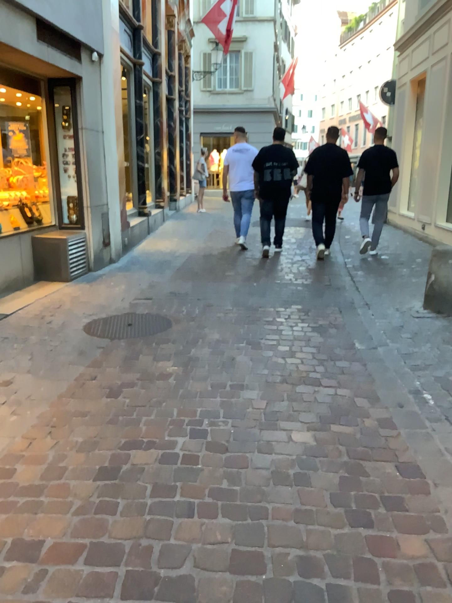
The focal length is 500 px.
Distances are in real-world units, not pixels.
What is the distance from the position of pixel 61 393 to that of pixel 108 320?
4.50ft

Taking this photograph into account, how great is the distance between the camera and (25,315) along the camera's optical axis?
14.2ft

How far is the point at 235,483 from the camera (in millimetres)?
2021

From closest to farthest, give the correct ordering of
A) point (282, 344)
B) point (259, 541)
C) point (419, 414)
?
1. point (259, 541)
2. point (419, 414)
3. point (282, 344)

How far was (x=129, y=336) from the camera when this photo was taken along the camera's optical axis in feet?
12.3

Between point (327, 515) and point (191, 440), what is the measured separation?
0.73m

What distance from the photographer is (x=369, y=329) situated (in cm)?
395

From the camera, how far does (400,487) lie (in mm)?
2033

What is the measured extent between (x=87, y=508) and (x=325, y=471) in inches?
38.0

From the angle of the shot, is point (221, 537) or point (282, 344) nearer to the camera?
point (221, 537)

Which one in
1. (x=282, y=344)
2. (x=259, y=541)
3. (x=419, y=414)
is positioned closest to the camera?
(x=259, y=541)

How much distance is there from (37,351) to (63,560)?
2.07 m

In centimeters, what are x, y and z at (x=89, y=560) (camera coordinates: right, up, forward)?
(-43, -85, 162)

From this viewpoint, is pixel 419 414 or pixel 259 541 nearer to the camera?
pixel 259 541

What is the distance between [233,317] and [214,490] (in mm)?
2325

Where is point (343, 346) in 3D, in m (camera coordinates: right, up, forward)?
(0.84, -0.36, 3.57)

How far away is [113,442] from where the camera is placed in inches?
91.2

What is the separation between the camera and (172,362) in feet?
10.6

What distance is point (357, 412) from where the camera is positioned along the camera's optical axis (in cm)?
264

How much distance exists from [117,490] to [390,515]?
1037mm

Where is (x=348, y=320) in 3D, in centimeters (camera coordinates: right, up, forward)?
(103, -21, 420)

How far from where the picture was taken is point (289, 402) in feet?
8.90

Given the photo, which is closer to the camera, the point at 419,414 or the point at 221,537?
the point at 221,537
